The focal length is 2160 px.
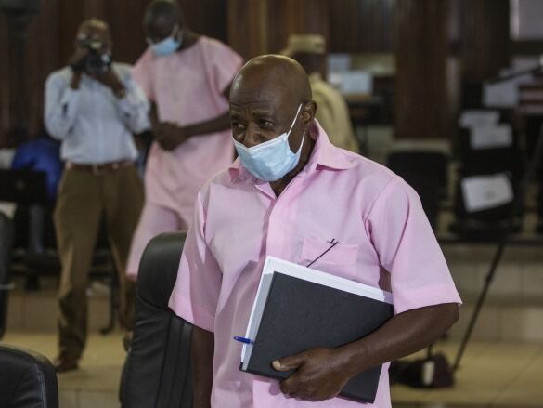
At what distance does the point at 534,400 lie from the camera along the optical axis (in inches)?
346

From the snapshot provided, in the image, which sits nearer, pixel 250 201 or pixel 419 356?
pixel 250 201

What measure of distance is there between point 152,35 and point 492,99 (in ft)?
43.2

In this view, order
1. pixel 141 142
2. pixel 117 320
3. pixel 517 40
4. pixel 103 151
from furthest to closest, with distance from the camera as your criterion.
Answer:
pixel 517 40 → pixel 141 142 → pixel 117 320 → pixel 103 151

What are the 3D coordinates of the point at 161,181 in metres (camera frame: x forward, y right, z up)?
(8.79, -0.45, 0.09)

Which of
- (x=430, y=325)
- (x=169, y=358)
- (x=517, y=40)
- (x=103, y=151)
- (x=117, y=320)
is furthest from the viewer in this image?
(x=517, y=40)

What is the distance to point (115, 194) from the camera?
9.52 meters

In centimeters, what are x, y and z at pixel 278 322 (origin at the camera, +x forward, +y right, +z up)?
(374, 1, -20)

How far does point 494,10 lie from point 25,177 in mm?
13009

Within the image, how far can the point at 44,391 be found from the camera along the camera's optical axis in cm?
407

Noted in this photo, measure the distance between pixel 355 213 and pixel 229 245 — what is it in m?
0.26

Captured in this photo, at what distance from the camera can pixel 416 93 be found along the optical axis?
19958 mm

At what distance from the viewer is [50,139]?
1372 cm

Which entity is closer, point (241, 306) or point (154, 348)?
point (241, 306)

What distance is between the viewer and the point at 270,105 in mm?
3829

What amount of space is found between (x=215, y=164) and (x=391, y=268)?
16.8 ft

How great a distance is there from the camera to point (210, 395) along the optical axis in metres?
4.20

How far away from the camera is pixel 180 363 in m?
5.47

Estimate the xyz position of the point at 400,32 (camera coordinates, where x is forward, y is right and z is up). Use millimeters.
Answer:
(19608, 1172, 1560)

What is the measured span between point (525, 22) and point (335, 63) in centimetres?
357

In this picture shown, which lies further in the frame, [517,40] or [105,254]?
[517,40]

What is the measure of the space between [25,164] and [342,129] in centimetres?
367

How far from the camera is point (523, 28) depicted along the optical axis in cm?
2571
